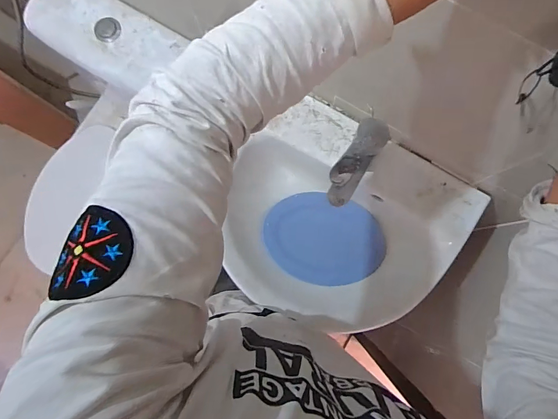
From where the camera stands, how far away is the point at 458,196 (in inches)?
25.68

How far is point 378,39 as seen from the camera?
0.260 metres

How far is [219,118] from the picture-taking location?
9.98 inches

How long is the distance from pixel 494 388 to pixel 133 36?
86.6cm

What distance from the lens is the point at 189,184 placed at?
9.16 inches

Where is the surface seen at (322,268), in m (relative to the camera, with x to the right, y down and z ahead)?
(0.095, 0.126, 0.768)

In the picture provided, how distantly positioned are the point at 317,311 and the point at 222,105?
1.590 feet

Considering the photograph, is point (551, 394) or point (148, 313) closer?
point (148, 313)

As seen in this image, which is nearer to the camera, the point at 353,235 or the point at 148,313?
the point at 148,313

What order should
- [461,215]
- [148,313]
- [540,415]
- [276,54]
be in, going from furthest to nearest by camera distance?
1. [461,215]
2. [540,415]
3. [276,54]
4. [148,313]

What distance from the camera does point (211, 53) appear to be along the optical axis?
0.247m

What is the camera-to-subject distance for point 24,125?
126.0 centimetres

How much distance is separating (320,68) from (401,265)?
1.590 ft

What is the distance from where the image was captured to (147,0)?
0.781m

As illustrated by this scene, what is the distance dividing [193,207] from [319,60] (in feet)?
0.450

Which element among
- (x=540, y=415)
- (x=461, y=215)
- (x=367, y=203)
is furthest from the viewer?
(x=367, y=203)

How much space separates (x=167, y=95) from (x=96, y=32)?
0.671 meters

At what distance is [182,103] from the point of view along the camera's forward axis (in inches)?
9.60

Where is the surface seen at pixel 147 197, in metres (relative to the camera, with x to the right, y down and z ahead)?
(-0.078, -0.007, 0.221)

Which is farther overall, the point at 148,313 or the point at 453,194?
the point at 453,194

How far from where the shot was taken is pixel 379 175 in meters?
0.665

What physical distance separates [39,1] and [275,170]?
2.010 feet

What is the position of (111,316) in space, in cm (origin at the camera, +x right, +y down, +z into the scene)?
(-8.4, 5.4, 18.7)
